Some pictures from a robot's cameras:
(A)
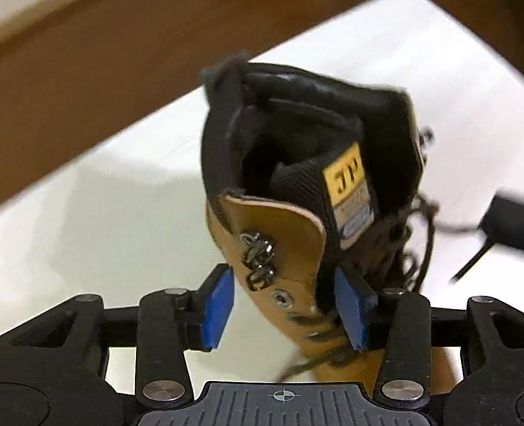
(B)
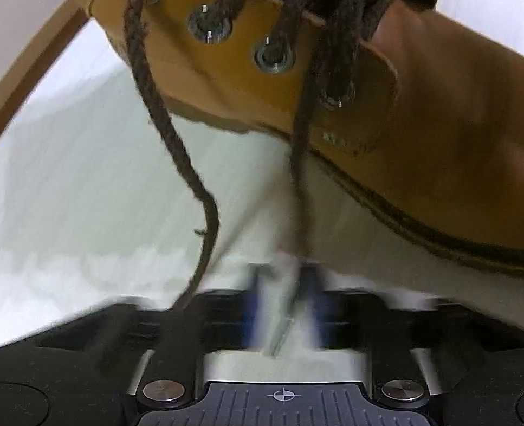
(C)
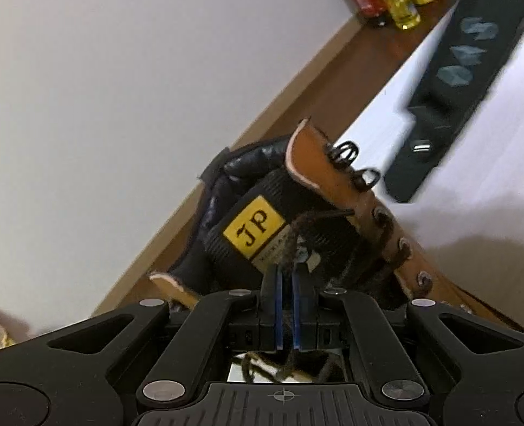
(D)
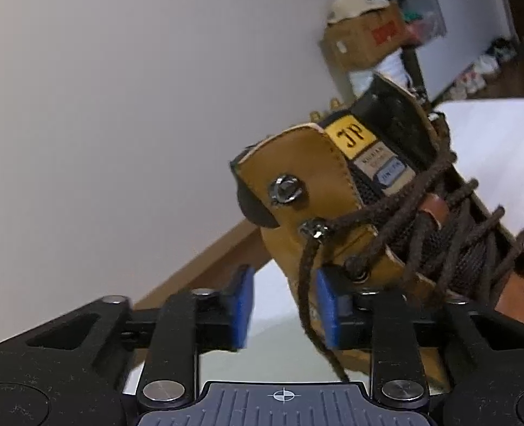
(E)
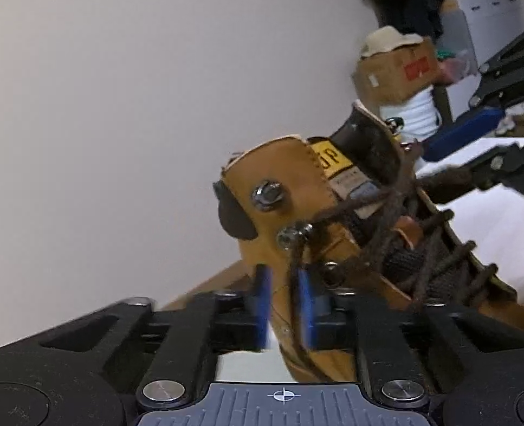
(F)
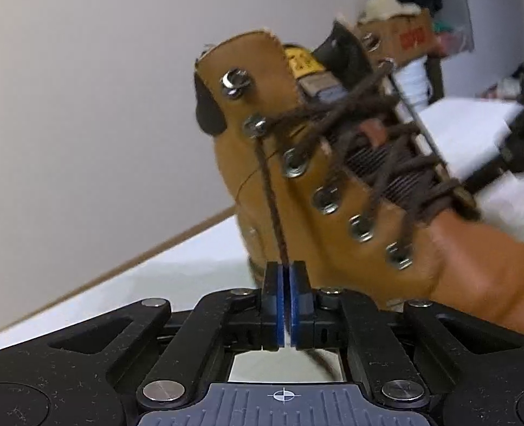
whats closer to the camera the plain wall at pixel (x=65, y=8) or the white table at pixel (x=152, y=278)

The white table.

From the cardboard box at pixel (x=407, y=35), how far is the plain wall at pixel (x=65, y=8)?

71.0 inches.

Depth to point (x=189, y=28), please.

66.6 inches.

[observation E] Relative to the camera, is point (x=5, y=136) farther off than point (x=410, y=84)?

Nope.

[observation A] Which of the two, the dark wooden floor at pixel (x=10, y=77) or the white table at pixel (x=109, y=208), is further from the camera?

The dark wooden floor.

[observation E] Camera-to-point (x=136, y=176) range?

65.7 inches.

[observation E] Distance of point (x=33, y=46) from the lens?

52.7 inches.

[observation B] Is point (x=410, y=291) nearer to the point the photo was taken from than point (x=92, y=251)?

Yep.

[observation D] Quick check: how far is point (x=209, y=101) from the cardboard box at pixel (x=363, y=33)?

35.7 inches.

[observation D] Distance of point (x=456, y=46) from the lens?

100.6 inches.

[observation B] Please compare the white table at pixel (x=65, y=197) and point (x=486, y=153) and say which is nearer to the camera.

Point (x=486, y=153).

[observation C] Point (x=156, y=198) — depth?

69.9 inches.

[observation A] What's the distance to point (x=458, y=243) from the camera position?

13.5 inches.

